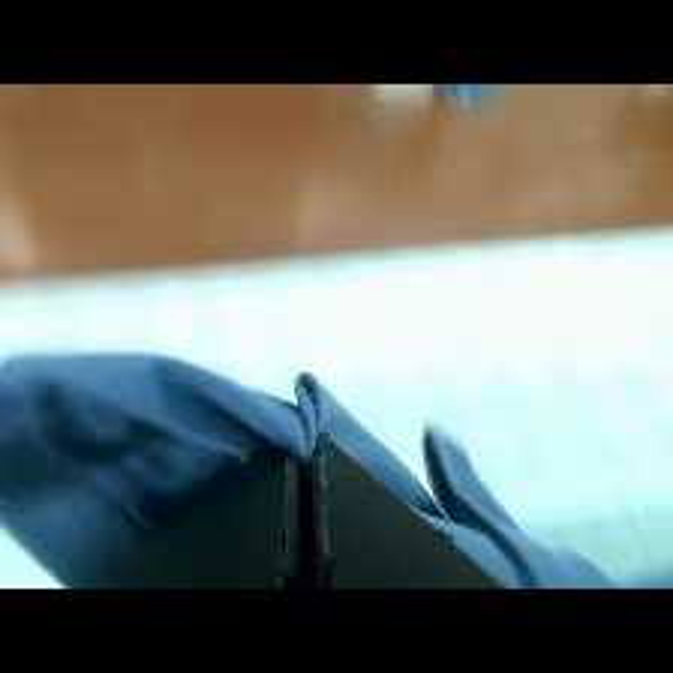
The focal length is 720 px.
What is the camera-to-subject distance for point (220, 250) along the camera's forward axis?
807 mm

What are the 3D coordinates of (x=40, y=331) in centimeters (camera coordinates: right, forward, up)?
(-26.9, 71.0, 1.6)

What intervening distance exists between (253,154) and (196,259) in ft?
0.623

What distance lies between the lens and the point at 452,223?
34.89 inches

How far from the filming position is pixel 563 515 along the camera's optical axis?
0.680m

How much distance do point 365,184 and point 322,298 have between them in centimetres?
19.7

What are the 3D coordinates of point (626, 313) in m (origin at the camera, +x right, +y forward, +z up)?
(0.364, 0.840, 0.040)

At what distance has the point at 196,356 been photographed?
0.722m

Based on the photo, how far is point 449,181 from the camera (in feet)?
3.048

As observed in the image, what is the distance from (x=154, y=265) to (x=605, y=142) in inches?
25.33

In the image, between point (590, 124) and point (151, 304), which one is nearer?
point (151, 304)

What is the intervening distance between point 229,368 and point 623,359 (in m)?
0.435

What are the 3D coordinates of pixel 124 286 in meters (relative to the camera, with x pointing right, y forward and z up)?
(-0.198, 0.757, 0.064)

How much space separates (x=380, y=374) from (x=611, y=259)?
0.359 m

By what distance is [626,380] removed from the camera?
2.571ft

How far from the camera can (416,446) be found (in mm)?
700

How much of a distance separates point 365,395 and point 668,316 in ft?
1.296

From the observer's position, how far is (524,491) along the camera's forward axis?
689 millimetres

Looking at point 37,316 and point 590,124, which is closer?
point 37,316

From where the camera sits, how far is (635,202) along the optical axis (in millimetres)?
956
